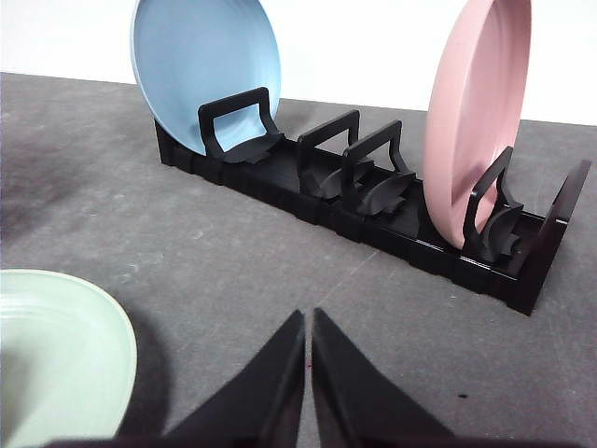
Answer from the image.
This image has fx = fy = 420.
(1) What distance is there between pixel (x=479, y=376) and the rack at (x=373, y=206)? Reply in plain English.
Solution: A string stretched from pixel (x=479, y=376) to the rack at (x=373, y=206) would measure 16.9 centimetres.
(2) How far is pixel (x=185, y=93) from pixel (x=131, y=94)? Reply in plain English.
Solution: The distance of pixel (x=185, y=93) from pixel (x=131, y=94) is about 31.2 centimetres.
(3) Estimate depth: pixel (x=185, y=93). Reply in plain English.
Solution: From the lens, pixel (x=185, y=93) is about 45.0 centimetres away.
(4) does pixel (x=131, y=94) sit closer to the lens than the rack at (x=373, y=206) does
Solution: nope
(5) Give the depth of pixel (x=479, y=376) relative to the camera. Reply in plain English.
Solution: Relative to the camera, pixel (x=479, y=376) sits at a depth of 25.6 centimetres.
(6) i need the depth for pixel (x=149, y=100)
Reply in plain English.
Solution: The camera sees pixel (x=149, y=100) at a depth of 40.0 centimetres.
(7) Do you think pixel (x=90, y=344) or pixel (x=465, y=250) is closer to the camera? Reply in plain English.
Solution: Depth-wise, of pixel (x=90, y=344) and pixel (x=465, y=250), the nearer is pixel (x=90, y=344).
(8) I want to know how far pixel (x=90, y=344) is from pixel (x=75, y=240). Reply in plain English.
Solution: Measured point to point, pixel (x=90, y=344) and pixel (x=75, y=240) are 13.6 centimetres apart.
